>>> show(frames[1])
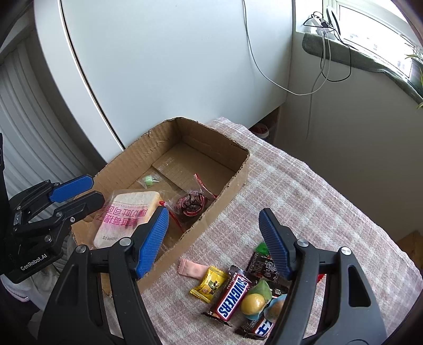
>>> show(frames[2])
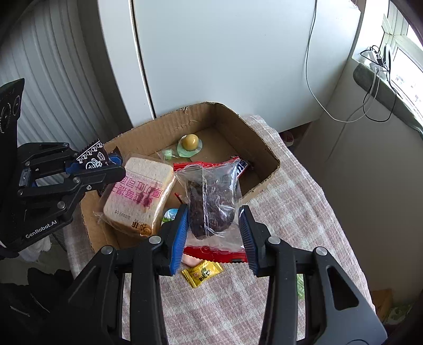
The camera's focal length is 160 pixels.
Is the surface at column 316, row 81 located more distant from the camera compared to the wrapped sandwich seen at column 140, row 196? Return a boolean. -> True
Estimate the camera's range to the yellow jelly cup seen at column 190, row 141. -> 0.264 metres
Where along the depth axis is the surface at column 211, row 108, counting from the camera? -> 0.276 metres
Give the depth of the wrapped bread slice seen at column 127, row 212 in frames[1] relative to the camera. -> 0.181 metres
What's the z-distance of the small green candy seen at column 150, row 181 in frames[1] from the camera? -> 0.258 metres
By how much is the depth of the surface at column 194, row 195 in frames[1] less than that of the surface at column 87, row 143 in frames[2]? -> 0.142 metres
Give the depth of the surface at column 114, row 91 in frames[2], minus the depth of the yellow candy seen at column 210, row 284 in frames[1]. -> 0.128 metres
